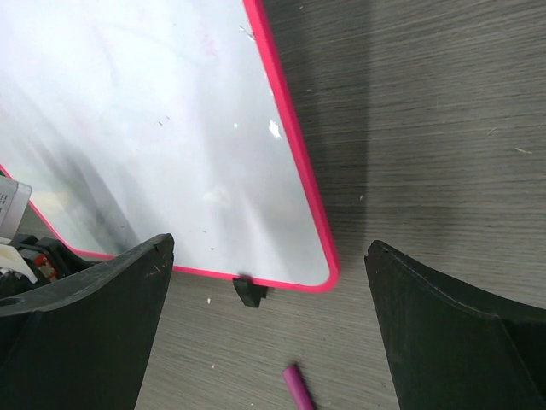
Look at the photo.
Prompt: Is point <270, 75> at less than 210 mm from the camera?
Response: yes

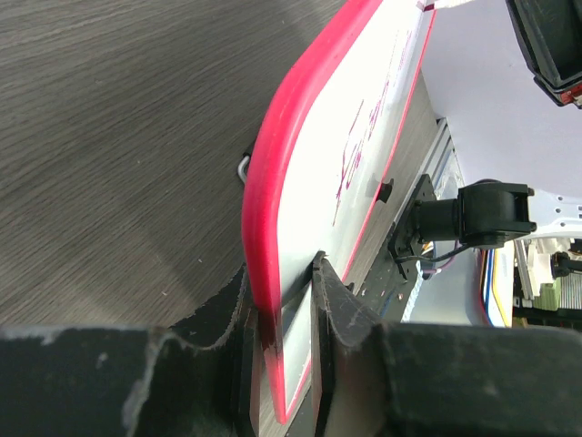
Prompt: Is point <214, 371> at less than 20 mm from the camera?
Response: no

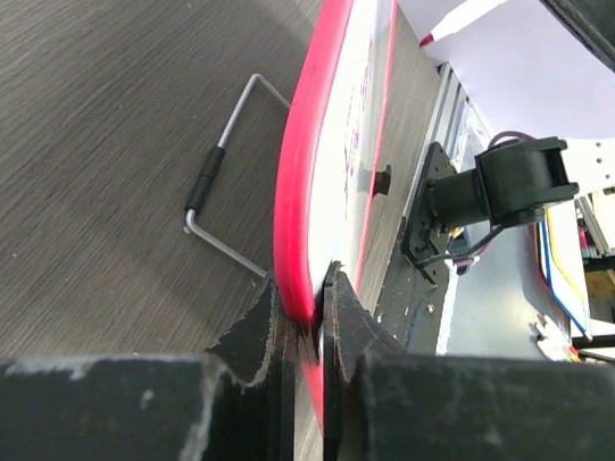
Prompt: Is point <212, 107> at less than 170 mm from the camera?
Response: no

